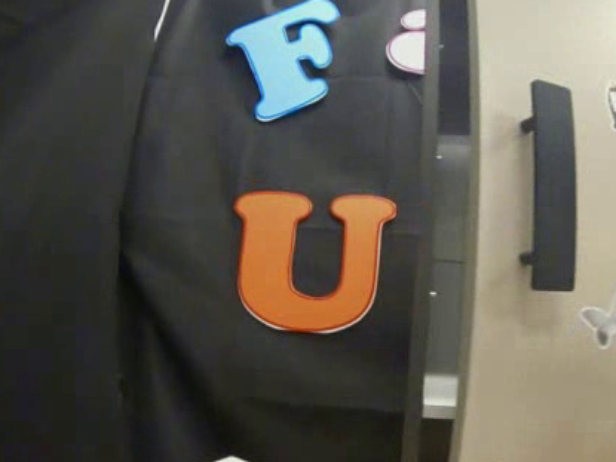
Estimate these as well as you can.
(1) Need the closer of the cabinet door at <607, 266> and the point at <208, 183> to the camera. Reply in plain English.
Solution: It's the cabinet door at <607, 266>.
(2) how far apart the cabinet door at <607, 266> and the point at <239, 58>
A rough figure will do. Reply in plain English.
Solution: About 97 centimetres apart.
(3) Estimate the distance from the camera to the point at <380, 433>. A rough figure will do. Reply in plain English.
Solution: Looks like 76 centimetres.
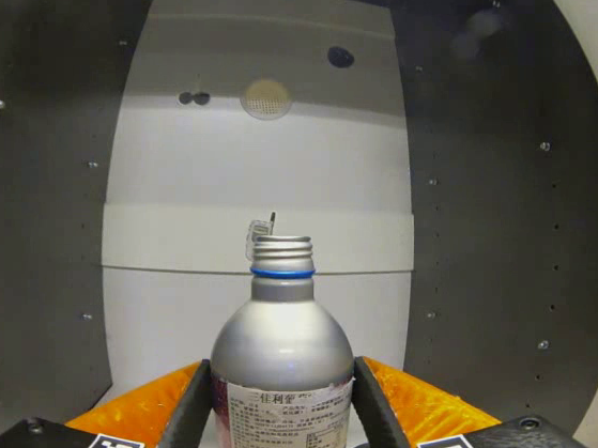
(4) Need the closer of the cabinet at <520, 179> and the point at <369, 176> to the camera. Reply in plain English.
Solution: It's the cabinet at <520, 179>.
(5) how far apart the cabinet at <520, 179> and the point at <116, 130>
A rough figure will do. Reply in plain English.
Solution: About 38 centimetres apart.
(6) Estimate the distance from the camera to the point at <463, 392>. A rough figure will do. Reply in plain English.
Solution: Looks like 26 centimetres.
